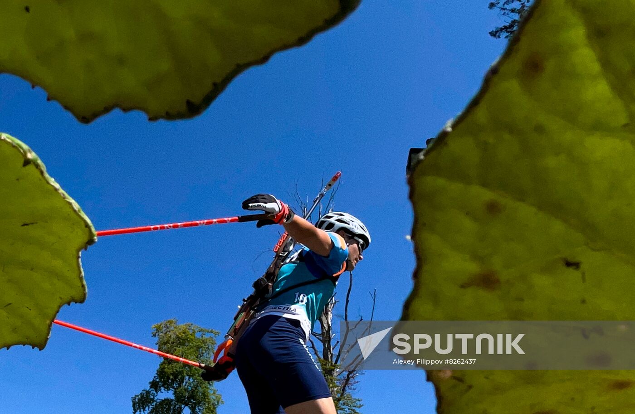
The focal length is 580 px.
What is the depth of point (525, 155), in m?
0.76
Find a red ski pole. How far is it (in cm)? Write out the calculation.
Pixel: (186, 224)
Opposite edges: (97, 233), (270, 215)
Size in the image = sqrt((270 - 97)^2 + (233 - 215)^2) = 174 px
Physical size ≈ 66.5 cm
Depth = focal length * physical size / size in the image = 580 * 66.5 / 174 = 221.7 cm
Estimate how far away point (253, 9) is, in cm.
77.1
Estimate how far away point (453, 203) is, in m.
0.76
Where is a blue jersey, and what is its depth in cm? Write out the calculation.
Pixel: (306, 293)
Opposite edges: (258, 317), (344, 240)
Size in the image = sqrt((344 - 258)^2 + (317 - 240)^2) = 115 px
Physical size ≈ 45.1 cm
Depth = focal length * physical size / size in the image = 580 * 45.1 / 115 = 227.5 cm
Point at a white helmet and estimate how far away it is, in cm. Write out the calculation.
Pixel: (344, 225)
Opposite edges: (320, 217), (369, 235)
Size in the image = sqrt((369 - 320)^2 + (235 - 217)^2) = 52 px
Physical size ≈ 25.5 cm
Depth = focal length * physical size / size in the image = 580 * 25.5 / 52 = 284.4 cm
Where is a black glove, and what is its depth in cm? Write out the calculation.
Pixel: (270, 208)
Opposite edges: (245, 200), (293, 218)
Size in the image = sqrt((293 - 245)^2 + (218 - 200)^2) = 51 px
Physical size ≈ 19.5 cm
Depth = focal length * physical size / size in the image = 580 * 19.5 / 51 = 221.8 cm
